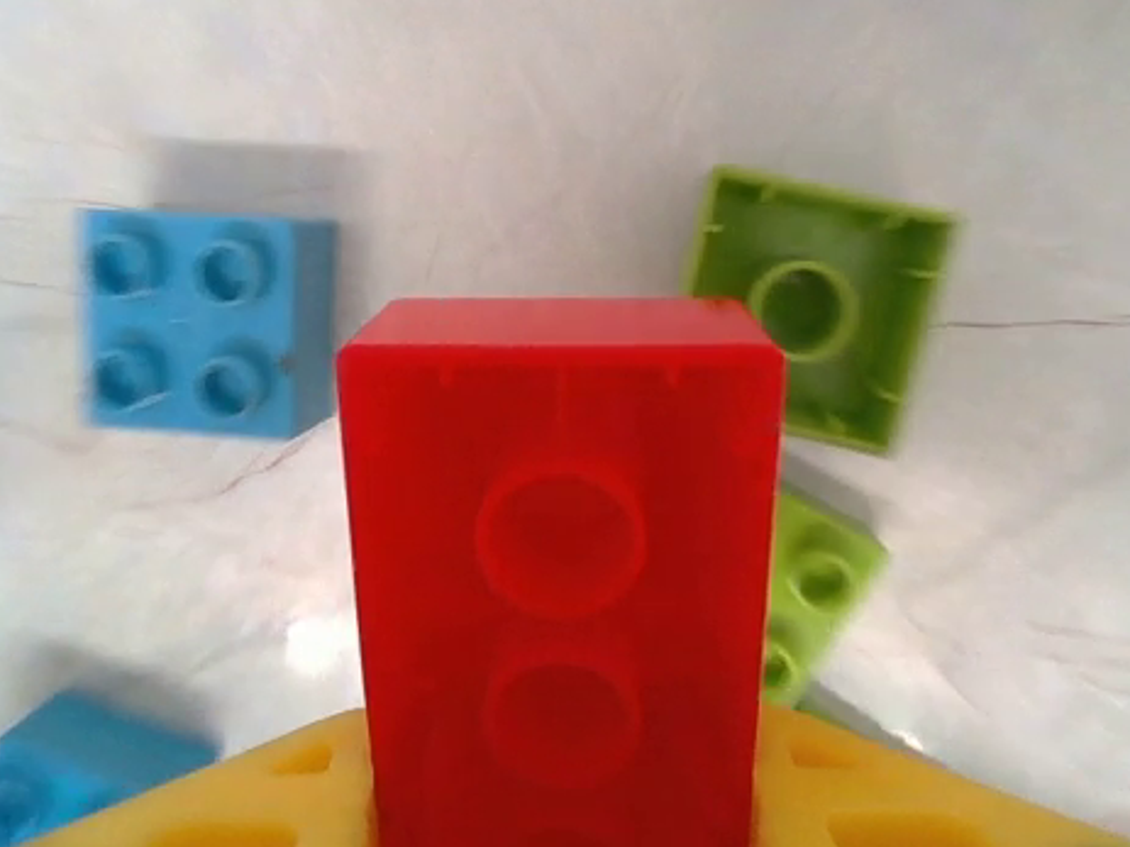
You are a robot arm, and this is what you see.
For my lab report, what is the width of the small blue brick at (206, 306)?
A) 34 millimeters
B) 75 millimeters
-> A
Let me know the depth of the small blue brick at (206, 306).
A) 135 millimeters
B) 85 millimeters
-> A
